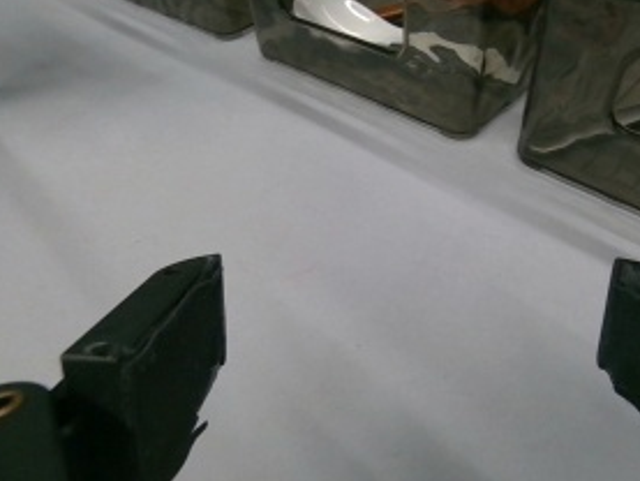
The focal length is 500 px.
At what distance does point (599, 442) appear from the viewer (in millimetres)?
129

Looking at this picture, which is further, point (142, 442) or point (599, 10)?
point (599, 10)

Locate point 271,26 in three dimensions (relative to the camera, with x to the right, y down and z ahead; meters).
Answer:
(-0.026, -0.116, 0.277)

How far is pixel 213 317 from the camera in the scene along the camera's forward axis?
3.47 inches

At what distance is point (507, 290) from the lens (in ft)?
0.548

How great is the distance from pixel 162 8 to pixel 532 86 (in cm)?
27.4

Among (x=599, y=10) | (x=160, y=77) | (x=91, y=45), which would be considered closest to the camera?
(x=599, y=10)

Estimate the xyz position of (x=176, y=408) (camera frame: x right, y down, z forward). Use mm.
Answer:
(-21, 25, 76)

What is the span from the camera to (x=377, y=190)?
20.9 centimetres

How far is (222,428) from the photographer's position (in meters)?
0.149

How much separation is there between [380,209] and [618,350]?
0.405 ft

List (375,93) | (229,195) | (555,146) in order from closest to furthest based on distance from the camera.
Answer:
1. (555,146)
2. (229,195)
3. (375,93)

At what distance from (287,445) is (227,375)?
31 millimetres

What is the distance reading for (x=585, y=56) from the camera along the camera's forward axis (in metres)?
0.164

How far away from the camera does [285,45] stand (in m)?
0.277

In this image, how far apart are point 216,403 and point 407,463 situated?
0.196 feet

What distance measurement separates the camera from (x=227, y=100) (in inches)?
10.81

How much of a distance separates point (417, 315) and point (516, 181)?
0.260 ft

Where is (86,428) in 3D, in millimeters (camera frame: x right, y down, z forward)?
(-29, 24, 66)

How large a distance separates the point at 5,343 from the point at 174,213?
7.5 centimetres

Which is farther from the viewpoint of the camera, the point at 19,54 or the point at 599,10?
the point at 19,54

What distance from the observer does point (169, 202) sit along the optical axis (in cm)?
22.3

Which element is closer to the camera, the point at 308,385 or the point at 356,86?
the point at 308,385
